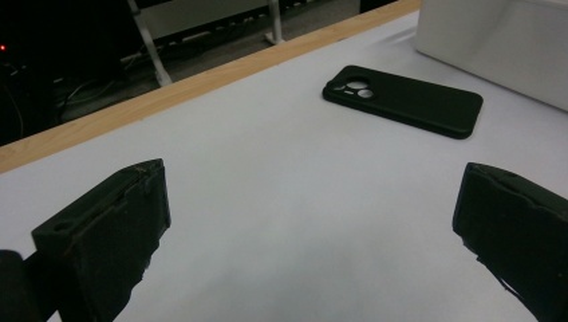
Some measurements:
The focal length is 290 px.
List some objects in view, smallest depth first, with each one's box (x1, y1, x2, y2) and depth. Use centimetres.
white box: [415, 0, 568, 110], 29.4 cm
black phone case: [323, 66, 484, 140], 29.5 cm

